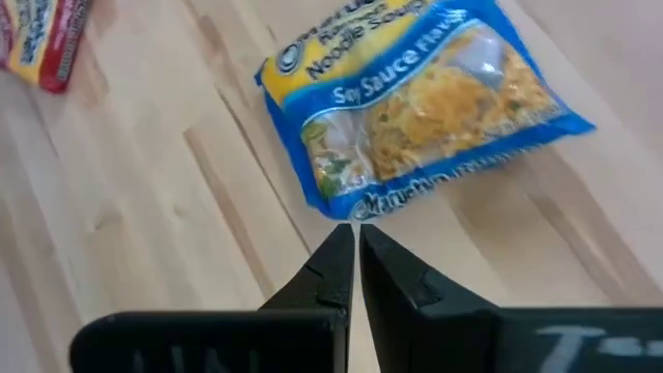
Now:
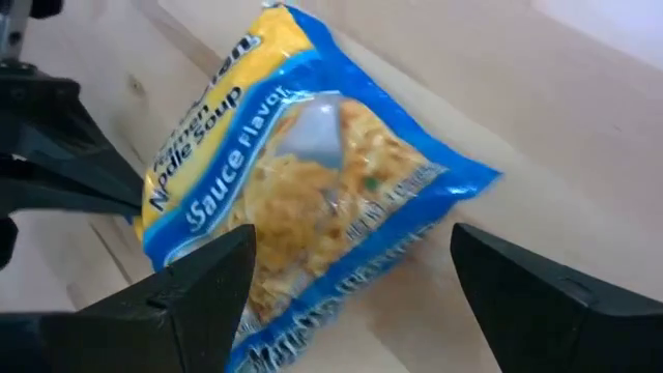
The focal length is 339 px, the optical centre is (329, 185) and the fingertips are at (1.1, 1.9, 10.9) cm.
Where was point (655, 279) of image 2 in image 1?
out of view
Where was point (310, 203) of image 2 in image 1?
[465, 106]
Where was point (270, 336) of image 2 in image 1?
[385, 189]
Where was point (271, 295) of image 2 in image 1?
[402, 161]
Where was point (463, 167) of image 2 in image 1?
[573, 114]
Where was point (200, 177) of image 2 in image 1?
[372, 60]
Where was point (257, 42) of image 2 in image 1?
out of view
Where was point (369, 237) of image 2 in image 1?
[497, 141]
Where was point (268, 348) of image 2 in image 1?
[378, 197]
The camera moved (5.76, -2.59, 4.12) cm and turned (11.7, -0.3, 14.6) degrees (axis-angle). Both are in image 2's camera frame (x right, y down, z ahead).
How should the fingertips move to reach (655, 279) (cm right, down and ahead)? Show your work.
Match in image 1: out of view, so can't triangulate
Depth ≈ 10.4 cm
Right of the camera = (x − centre x) × depth / focal length = (655 − 329) × 10.4 / 339 = 10.0 cm
Down from the camera = (y − centre y) × depth / focal length = (279 − 185) × 10.4 / 339 = 2.9 cm
From the fingertips = (right, down, depth) − fingertips = (10.0, 2.9, 10.4) − (1.1, 1.9, 10.9) = (8.9, 1.0, -0.5) cm
Between the fingers? no
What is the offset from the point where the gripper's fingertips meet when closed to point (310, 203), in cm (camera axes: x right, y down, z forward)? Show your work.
Match in image 1: (465, 106)
Lens distortion: small
Without the rotation = (465, 106) rotated by (-11.7, 0.3, -14.6) degrees = (447, 145)
Parallax in x = 447 − 310 = 137 px
Pixels from centre = 447 − 329 = 118 px
Depth = (focal length × move right − pixels from centre × move ahead) / parallax = (339 × 5.76 − 118 × 4.12) / 137 = (1952.64 − 486.16) / 137 = 1466.48 / 137 = 10.7 cm
Right of the camera = (x − centre x) × depth / focal length = (310 − 329) × 10.7 / 339 = -0.6 cm
Down from the camera = (y − centre y) × depth / focal length = (203 − 185) × 10.7 / 339 = 0.6 cm
From the fingertips = (right, down, depth) − fingertips = (-0.6, 0.6, 10.7) − (1.1, 1.9, 10.9) = (-1.7, -1.3, -0.2) cm
Between the fingers? maybe
